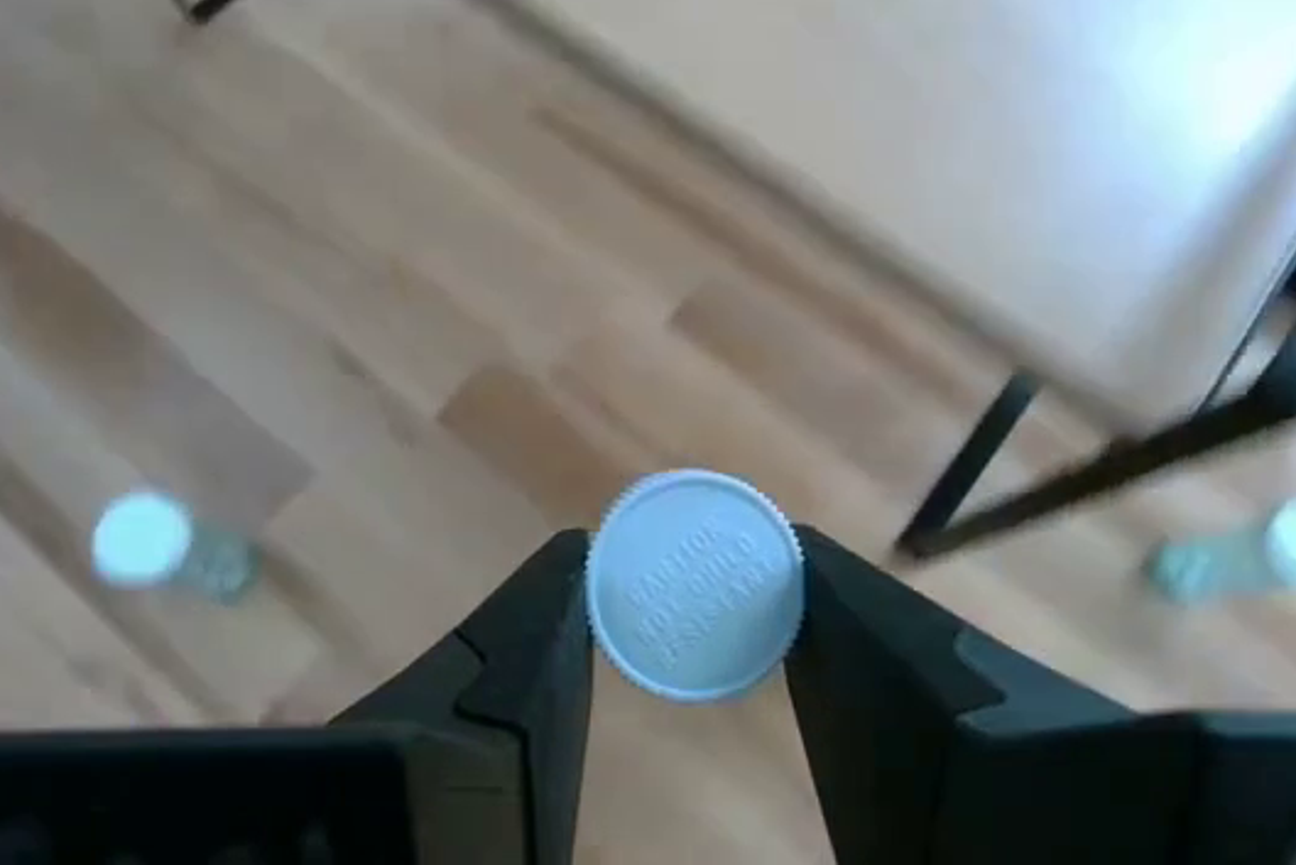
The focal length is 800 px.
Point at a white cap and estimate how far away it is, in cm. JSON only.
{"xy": [694, 550], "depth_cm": 9.2}
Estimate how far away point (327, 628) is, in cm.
28.7
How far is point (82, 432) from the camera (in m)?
0.306
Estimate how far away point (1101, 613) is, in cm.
30.3
